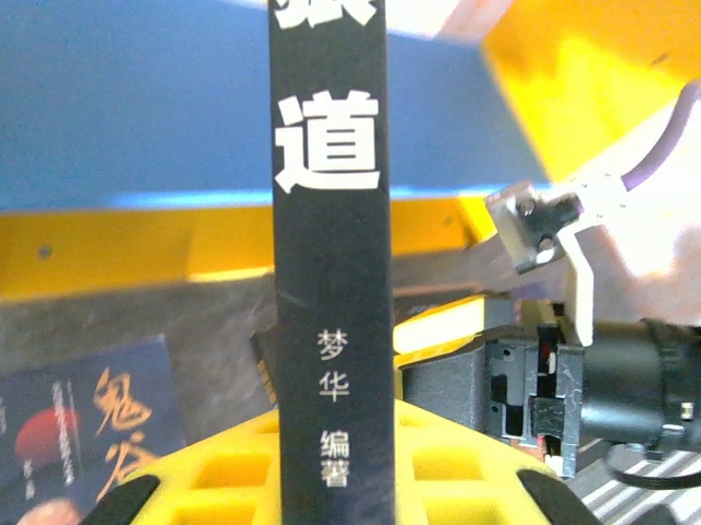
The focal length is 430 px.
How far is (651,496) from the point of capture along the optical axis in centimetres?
50.3

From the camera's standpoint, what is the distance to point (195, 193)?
0.898ft

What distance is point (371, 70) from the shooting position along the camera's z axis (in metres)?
0.06

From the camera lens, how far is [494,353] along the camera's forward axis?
0.18m

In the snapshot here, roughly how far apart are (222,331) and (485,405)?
26.4 centimetres

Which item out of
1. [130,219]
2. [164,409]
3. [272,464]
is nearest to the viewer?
[272,464]

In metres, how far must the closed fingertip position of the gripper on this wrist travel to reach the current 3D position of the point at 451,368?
0.10

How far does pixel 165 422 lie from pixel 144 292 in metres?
0.11

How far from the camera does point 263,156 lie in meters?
0.31

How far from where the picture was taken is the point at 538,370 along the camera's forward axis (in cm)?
18.3

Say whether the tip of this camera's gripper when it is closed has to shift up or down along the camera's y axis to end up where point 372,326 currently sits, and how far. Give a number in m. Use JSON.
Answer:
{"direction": "up", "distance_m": 0.027}

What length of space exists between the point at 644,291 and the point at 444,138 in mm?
498

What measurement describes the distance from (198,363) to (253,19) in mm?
299

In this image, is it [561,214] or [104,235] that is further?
[104,235]

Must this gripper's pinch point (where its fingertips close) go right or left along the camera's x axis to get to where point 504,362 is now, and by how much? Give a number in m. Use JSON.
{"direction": "right", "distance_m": 0.065}

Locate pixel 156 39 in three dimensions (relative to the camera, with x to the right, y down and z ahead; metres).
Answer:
(-0.139, -0.165, 0.314)

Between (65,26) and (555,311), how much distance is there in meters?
0.35

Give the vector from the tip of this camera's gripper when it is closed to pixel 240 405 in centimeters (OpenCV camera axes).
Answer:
(-9.0, 8.6, 27.2)

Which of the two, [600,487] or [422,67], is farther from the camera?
[600,487]

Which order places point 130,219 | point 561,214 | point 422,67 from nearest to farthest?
1. point 561,214
2. point 130,219
3. point 422,67

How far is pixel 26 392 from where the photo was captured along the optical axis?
0.975ft

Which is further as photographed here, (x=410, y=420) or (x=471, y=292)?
(x=471, y=292)

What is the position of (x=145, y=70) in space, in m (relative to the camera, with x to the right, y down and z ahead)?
(-0.140, -0.135, 0.298)

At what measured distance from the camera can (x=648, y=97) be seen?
364 mm

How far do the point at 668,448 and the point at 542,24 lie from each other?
423mm

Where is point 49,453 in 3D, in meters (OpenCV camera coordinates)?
(-0.200, 0.129, 0.288)

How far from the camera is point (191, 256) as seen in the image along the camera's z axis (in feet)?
1.29
